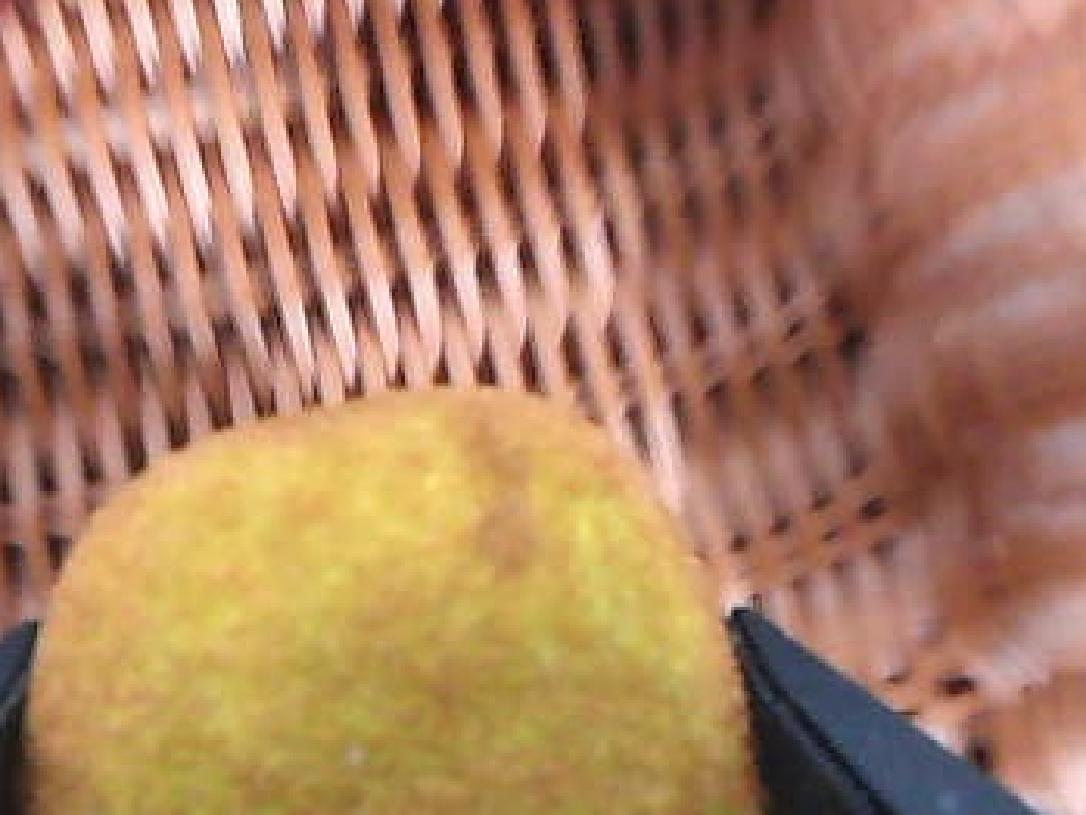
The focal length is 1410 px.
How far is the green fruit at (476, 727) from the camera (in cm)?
9.9
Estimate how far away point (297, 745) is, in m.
0.09
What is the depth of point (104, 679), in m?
0.10
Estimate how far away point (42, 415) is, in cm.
17.0
